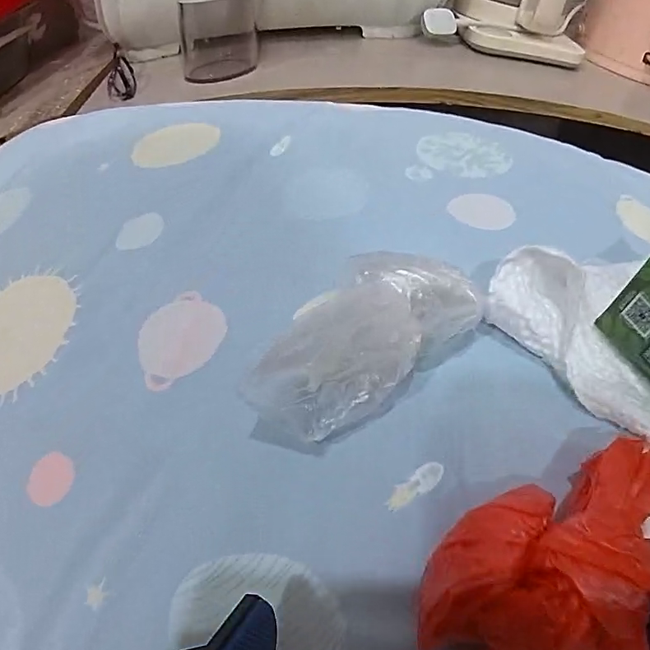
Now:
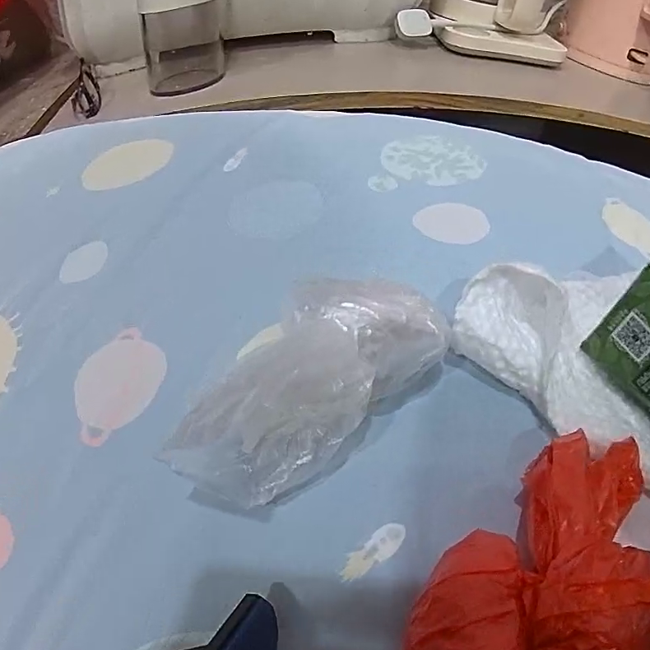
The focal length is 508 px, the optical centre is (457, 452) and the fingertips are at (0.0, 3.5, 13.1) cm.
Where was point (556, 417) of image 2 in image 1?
[574, 380]
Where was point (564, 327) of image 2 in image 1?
[581, 303]
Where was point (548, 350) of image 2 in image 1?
[567, 323]
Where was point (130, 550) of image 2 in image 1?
[192, 482]
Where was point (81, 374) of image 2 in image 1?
[144, 329]
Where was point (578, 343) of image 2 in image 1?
[593, 319]
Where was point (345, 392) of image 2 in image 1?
[399, 344]
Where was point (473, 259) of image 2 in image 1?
[502, 243]
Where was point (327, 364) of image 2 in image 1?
[385, 319]
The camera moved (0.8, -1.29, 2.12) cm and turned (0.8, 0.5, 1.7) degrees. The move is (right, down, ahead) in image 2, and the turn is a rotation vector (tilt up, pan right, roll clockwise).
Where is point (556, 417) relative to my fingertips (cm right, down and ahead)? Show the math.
Match in image 1: (574, 380)
Lens distortion: small
Without the rotation = (574, 380) rotated by (-0.8, -0.5, -1.7) degrees = (567, 384)
Parallax in y = 384 - 417 = -33 px
Pixels from centre = 384 - 452 = -68 px
Depth = (focal length * move down - pixels from centre * move ahead) / parallax = (508 * (-1.29) - (-68) * 2.12) / (-33) = (-655.32 - (-144.16)) / (-33) = -511.16 / (-33) = 15.5 cm
Right of the camera = (x - centre x) * depth / focal length = (556 - 457) * 15.5 / 508 = 3.0 cm
Down from the camera = (y - centre y) * depth / focal length = (417 - 452) * 15.5 / 508 = -1.1 cm
Offset = (right, down, depth) - fingertips = (3.0, -1.1, 15.5) - (0.0, 3.5, 13.1) = (3.0, -4.6, 2.4) cm
Would closing now pinch that exact spot? no
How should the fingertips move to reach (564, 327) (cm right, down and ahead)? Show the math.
Match in image 1: (581, 303)
Lens distortion: too large to triangulate
Depth by eye ≈ 15.2 cm
Right of the camera ≈ 3.3 cm
Down from the camera ≈ -3.9 cm
Offset = (right, down, depth) - fingertips = (3.3, -3.9, 15.2) - (0.0, 3.5, 13.1) = (3.3, -7.4, 2.1) cm
Would closing now pinch that exact spot? no
